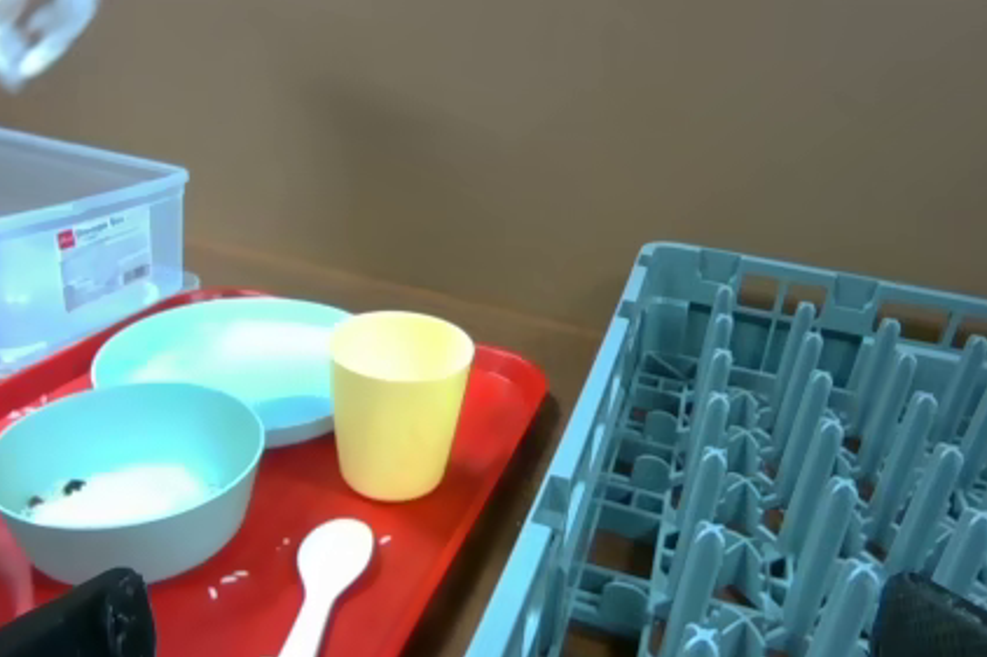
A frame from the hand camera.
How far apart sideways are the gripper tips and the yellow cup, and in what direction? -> left 65 mm
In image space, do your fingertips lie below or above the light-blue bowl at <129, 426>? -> below
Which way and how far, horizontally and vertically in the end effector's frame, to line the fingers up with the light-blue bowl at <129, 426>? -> left 200 mm, down 136 mm
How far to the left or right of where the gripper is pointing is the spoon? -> left 85 mm
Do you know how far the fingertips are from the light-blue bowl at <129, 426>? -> 356 mm
